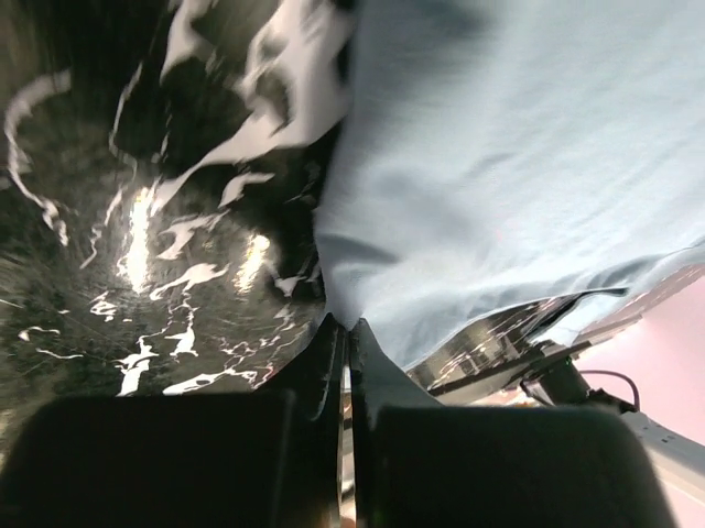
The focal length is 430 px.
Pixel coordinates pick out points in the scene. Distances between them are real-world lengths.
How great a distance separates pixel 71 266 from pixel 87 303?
0.64 inches

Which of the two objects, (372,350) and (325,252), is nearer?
(372,350)

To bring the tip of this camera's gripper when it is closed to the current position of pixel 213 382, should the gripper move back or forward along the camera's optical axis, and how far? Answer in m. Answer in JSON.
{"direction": "forward", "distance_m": 0.039}

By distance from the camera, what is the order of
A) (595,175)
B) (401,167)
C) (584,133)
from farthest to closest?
(595,175)
(584,133)
(401,167)

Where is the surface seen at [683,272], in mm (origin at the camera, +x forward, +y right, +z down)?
(577, 448, 6)

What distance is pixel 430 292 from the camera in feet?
0.656

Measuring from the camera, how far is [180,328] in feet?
0.466

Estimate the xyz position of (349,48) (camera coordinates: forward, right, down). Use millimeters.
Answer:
(85, -1, -44)

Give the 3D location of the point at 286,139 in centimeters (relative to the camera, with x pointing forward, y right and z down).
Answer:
(9.8, -1.5, -2.9)

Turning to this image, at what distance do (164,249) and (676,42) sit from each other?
0.526 feet

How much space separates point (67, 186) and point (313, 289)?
92 millimetres

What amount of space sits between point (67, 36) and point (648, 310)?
3.112 feet

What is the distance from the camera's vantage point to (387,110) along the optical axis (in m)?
0.102

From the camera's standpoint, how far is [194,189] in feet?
0.321

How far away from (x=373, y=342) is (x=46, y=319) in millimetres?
85

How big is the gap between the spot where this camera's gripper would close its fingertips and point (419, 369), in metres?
0.209

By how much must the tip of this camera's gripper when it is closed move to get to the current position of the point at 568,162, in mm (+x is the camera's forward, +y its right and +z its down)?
(14, 84, -60)

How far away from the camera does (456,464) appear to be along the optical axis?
0.031 meters

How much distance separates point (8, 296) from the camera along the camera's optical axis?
0.099 m

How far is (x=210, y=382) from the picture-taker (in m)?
0.187

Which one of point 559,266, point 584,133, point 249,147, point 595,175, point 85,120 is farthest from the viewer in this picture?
point 559,266

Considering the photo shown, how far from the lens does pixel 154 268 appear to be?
11.3 centimetres

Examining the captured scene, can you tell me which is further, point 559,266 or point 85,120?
point 559,266

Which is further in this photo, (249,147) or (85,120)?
(249,147)

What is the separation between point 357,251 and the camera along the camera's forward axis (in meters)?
0.143

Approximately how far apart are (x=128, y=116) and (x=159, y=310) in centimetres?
6.8

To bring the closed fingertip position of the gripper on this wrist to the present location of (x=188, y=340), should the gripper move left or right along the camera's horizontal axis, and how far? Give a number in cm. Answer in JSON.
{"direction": "left", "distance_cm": 5.6}
